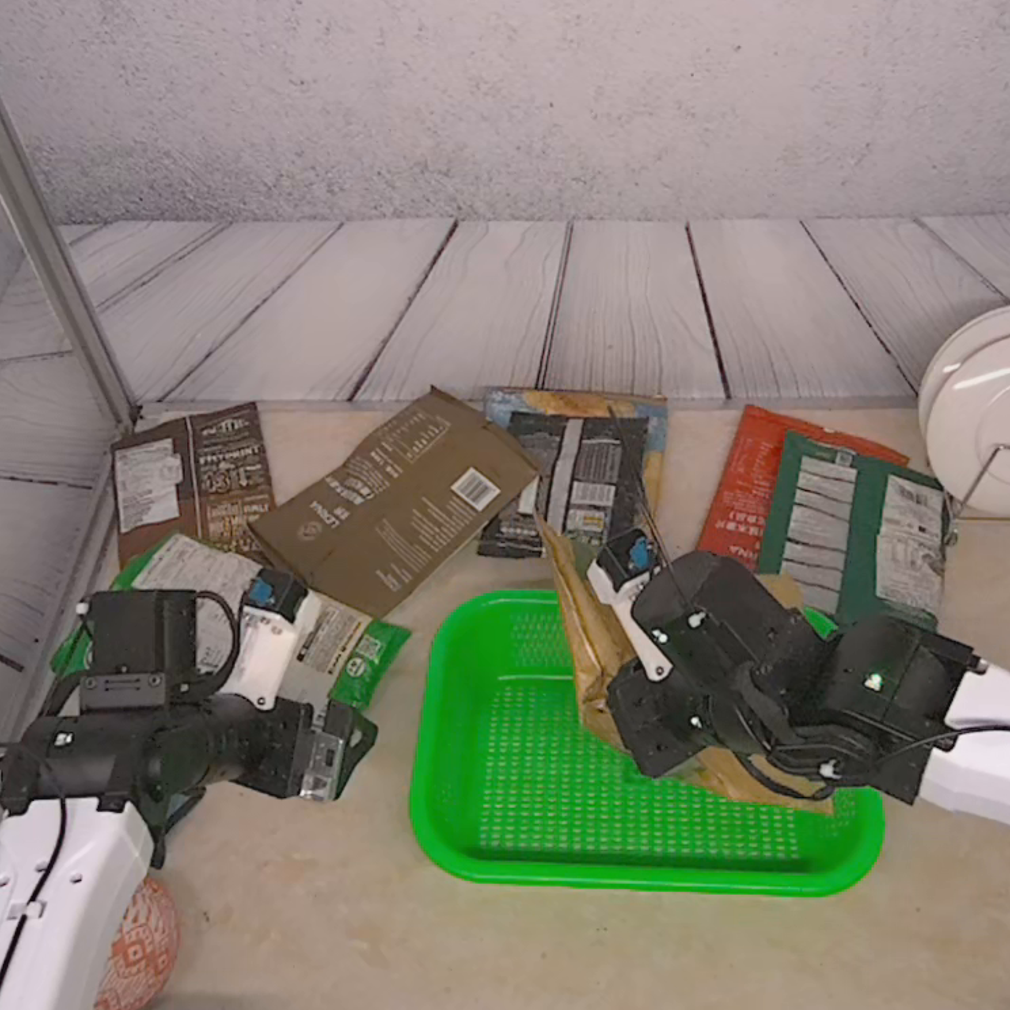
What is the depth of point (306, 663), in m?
0.993
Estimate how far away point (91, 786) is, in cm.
52.0
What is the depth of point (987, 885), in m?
0.868
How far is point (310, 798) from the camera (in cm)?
70.5
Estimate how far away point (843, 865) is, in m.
0.788
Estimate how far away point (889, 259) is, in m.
1.111
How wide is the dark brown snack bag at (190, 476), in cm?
17.2
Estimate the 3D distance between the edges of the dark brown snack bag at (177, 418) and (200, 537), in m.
0.179
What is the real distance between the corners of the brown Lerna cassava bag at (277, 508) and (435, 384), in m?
0.230
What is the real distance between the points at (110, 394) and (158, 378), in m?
0.057
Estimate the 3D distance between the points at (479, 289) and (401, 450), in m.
0.199
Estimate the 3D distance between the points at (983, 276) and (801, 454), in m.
0.278
